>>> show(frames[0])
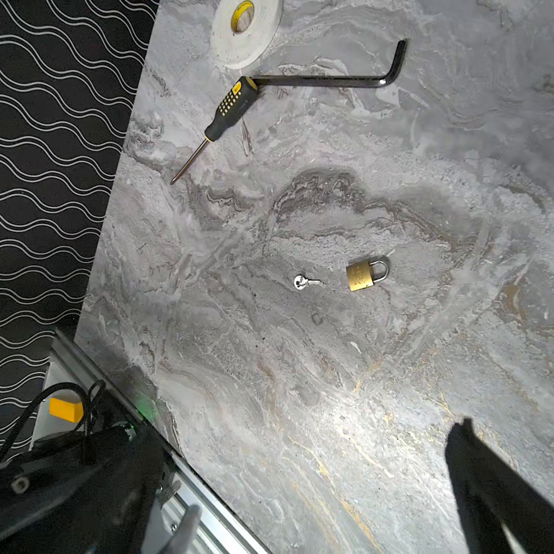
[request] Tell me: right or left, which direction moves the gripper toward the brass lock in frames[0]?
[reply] Right.
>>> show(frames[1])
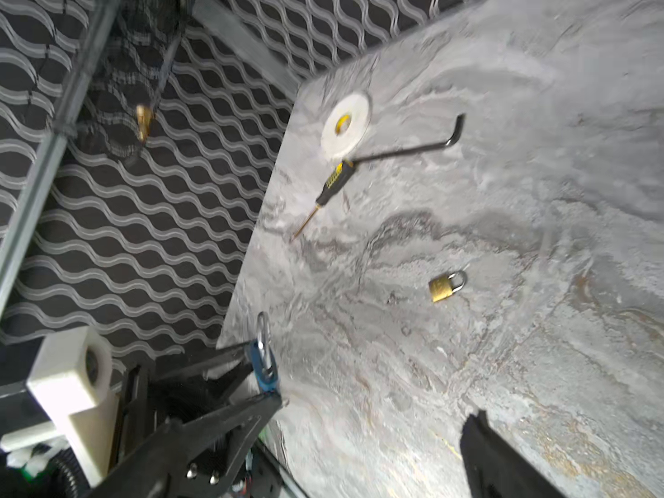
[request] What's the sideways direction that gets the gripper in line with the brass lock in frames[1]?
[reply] Right.
